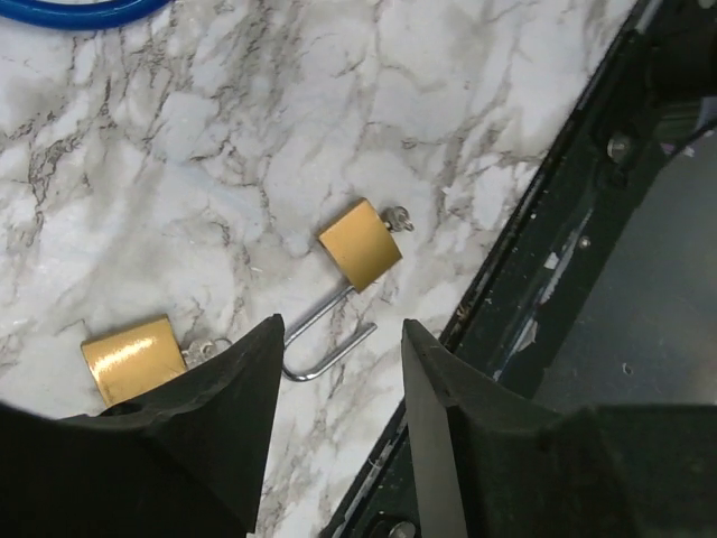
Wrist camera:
The difference in camera distance, pixel (353, 269) minus pixel (155, 24), is 7 cm.
Measured point to point, pixel (381, 326) and pixel (353, 269) are 7 cm apart.
In the real scene, pixel (136, 133) and pixel (238, 118) are separated by 6 cm, point to point.
Taking depth into account, pixel (610, 288) and pixel (589, 266) are 5 cm apart.
